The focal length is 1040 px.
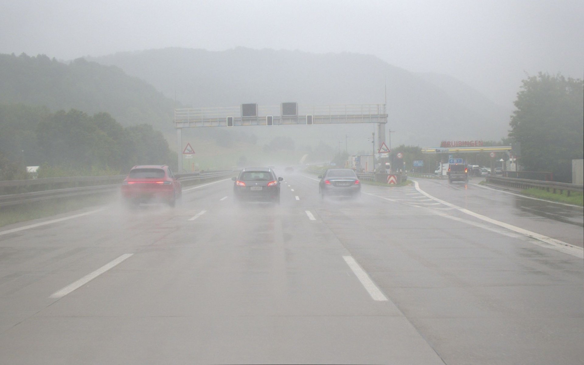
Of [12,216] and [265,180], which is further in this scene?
[265,180]

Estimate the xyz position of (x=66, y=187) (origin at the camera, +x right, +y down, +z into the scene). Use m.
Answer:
(-8.35, 0.33, 38.86)

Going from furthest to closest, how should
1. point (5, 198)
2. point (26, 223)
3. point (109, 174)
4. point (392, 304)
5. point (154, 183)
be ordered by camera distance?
point (109, 174) → point (154, 183) → point (5, 198) → point (26, 223) → point (392, 304)

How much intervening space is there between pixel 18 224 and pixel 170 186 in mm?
8978

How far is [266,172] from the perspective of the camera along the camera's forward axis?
3839 centimetres

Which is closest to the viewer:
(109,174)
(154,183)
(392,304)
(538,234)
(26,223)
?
(392,304)

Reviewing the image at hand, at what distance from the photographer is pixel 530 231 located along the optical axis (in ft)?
82.3

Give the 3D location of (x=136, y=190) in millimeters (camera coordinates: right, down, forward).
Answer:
(-5325, 394, 36076)

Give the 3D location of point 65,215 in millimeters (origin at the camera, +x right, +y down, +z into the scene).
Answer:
(-7273, 1192, 33708)

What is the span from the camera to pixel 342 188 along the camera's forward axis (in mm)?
47395

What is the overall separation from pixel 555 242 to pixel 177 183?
17479mm

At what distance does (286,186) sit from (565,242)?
17.9m

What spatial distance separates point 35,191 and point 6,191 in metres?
0.88

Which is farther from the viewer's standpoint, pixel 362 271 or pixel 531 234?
pixel 531 234

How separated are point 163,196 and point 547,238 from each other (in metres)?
16.8

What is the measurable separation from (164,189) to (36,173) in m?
4.51

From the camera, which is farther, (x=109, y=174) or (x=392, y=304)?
(x=109, y=174)

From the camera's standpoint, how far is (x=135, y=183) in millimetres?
36172

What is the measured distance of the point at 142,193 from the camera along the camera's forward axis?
36.2m

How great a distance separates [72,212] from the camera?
3506cm

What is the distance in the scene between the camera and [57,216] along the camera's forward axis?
32.9 m

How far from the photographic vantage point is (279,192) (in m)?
38.1

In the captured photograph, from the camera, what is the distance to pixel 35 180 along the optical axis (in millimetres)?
33985
